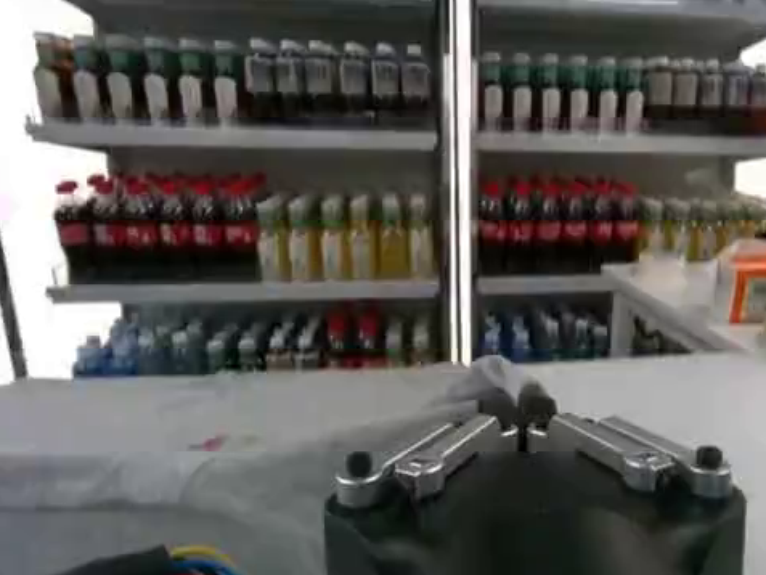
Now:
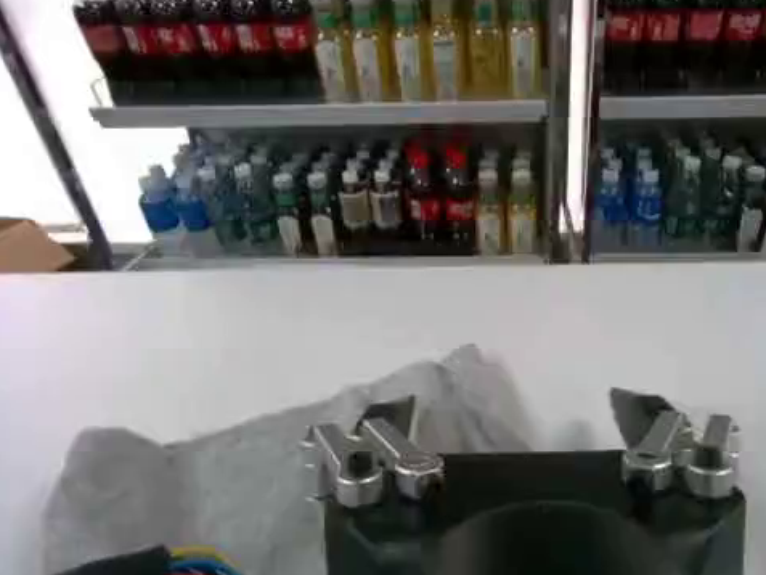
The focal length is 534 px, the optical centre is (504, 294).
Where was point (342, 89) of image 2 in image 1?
[277, 272]
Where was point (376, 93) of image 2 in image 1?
[304, 276]
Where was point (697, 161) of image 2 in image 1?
[556, 323]
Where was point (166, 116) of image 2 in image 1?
[117, 293]
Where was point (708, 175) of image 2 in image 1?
[566, 334]
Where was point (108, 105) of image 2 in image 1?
[64, 285]
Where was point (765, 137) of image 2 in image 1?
[605, 306]
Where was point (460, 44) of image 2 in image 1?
[372, 241]
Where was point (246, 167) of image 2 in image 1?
[183, 336]
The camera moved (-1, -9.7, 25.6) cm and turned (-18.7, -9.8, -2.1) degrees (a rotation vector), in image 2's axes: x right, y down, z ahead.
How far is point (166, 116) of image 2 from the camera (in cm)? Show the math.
Same point in image 1: (117, 293)
Lens distortion: small
Corrected for the turn = (117, 293) rotated by (18.7, 9.8, 2.1) degrees = (229, 109)
Parallax in x = 229 − 166 = 63 px
Pixels from centre = 229 − 504 = -275 px
Depth = (focal length × move right − pixels from centre × move ahead) / parallax = (534 × (-1) − (-275) × 25.6) / 63 = (-534 − (-7040)) / 63 = 6506 / 63 = 103.3 cm
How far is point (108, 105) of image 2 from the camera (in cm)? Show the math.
Same point in image 1: (64, 285)
Lens distortion: small
Corrected for the turn = (64, 285) rotated by (18.7, 9.8, 2.1) degrees = (183, 101)
Parallax in x = 183 − 108 = 75 px
Pixels from centre = 183 − 504 = -321 px
Depth = (focal length × move right − pixels from centre × move ahead) / parallax = (534 × (-1) − (-321) × 25.6) / 75 = (-534 − (-8217.6)) / 75 = 7683.6 / 75 = 102.4 cm
